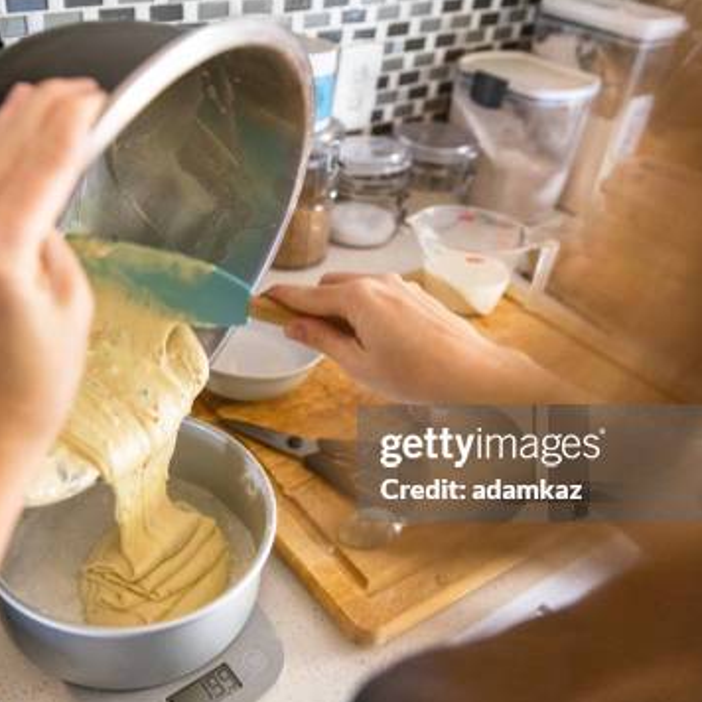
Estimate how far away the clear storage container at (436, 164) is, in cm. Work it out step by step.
Opposite edges: (416, 121), (416, 208)
Actual size across the line of sight ≈ 12.2 cm
Apparent size = 208 − 121 = 87 px
Focal length ≈ 780 px
Depth = focal length × actual size ÷ apparent size = 780 × 12.2 ÷ 87 = 109.4 cm
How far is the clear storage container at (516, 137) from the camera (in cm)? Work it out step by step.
Opposite edges: (524, 52), (524, 222)
Actual size across the line of sight ≈ 23.0 cm
Apparent size = 222 − 52 = 170 px
Depth = focal length × actual size ÷ apparent size = 780 × 23.0 ÷ 170 = 105.5 cm
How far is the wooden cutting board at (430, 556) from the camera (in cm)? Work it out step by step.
Opposite edges: (275, 553), (639, 380)
Actual size across the line of sight ≈ 30.7 cm
Apparent size = √((639 − 275)² + (553 − 380)²) = 403 px
Depth = focal length × actual size ÷ apparent size = 780 × 30.7 ÷ 403 = 59.4 cm
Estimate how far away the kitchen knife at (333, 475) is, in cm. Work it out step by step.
Opposite edges: (232, 418), (367, 548)
Actual size across the line of sight ≈ 15.7 cm
Apparent size = √((367 − 232)² + (548 − 418)²) = 187 px
Depth = focal length × actual size ÷ apparent size = 780 × 15.7 ÷ 187 = 65.5 cm
